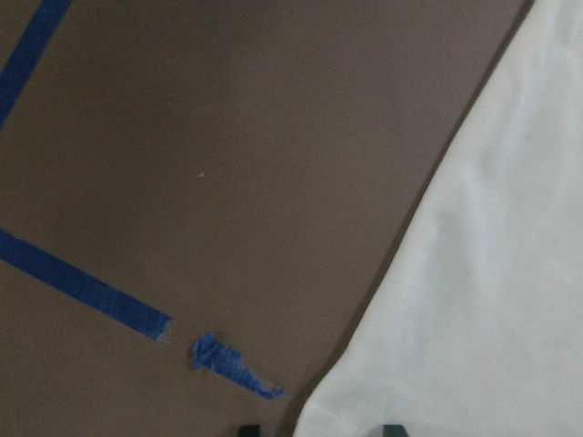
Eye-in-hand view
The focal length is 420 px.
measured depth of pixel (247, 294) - 15cm
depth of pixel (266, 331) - 15cm
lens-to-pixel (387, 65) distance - 16cm
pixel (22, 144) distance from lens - 15cm
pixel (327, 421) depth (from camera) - 15cm
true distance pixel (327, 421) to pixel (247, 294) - 5cm
